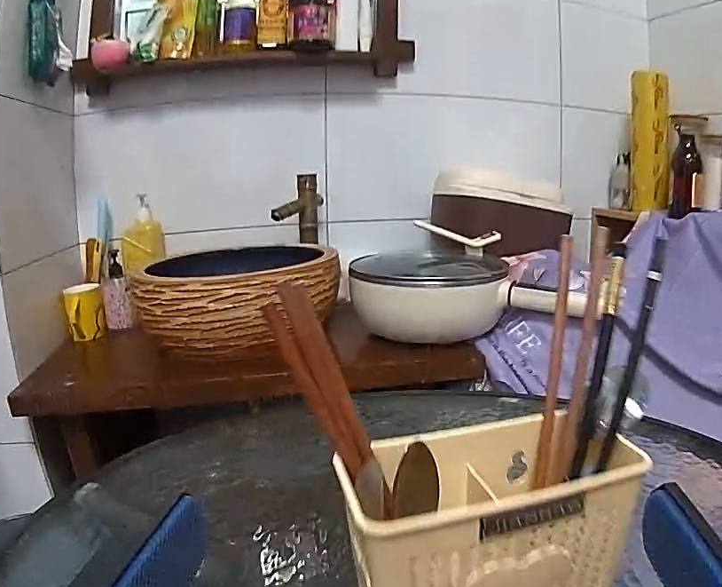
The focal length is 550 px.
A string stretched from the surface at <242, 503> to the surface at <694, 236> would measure 97.4 centimeters.
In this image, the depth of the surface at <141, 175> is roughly 115.8 centimeters.
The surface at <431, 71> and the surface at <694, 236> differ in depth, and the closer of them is the surface at <694, 236>.
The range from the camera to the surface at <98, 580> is 7.9 centimeters.
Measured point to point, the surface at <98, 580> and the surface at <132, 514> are 44.2 centimeters apart.
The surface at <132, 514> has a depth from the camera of 45.5 centimeters.
